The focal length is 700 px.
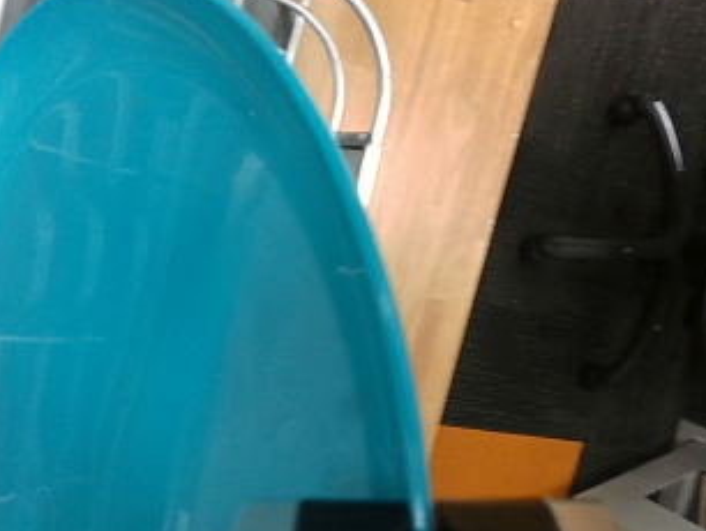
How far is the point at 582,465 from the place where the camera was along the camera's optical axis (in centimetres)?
162.9

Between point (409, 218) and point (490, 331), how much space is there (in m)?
1.034

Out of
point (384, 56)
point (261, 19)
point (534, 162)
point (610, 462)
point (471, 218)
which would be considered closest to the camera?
point (384, 56)

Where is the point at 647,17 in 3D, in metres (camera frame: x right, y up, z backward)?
(0.610, 0.514, -1.462)

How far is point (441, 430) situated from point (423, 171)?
41.74 inches

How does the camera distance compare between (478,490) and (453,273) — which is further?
(478,490)

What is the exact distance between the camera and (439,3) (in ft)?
1.392

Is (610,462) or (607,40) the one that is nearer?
(607,40)

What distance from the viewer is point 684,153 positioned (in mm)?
1586

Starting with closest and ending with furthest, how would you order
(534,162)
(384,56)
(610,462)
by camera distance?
(384,56), (534,162), (610,462)

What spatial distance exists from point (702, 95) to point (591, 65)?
13.44 inches

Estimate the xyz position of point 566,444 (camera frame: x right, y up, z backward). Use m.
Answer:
(0.481, -0.403, -1.593)

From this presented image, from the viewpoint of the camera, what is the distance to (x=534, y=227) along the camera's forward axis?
4.697ft

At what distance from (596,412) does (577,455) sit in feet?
0.356

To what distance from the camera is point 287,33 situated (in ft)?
1.160

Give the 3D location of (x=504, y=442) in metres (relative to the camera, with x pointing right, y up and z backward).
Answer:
(0.321, -0.375, -1.503)

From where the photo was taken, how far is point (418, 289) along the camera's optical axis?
0.455m

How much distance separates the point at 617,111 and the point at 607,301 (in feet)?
1.355

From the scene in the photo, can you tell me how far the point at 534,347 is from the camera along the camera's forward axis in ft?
4.908

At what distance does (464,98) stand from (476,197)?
0.212ft

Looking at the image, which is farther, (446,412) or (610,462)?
(610,462)

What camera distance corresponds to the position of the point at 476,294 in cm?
139.8

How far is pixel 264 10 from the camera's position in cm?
34.8
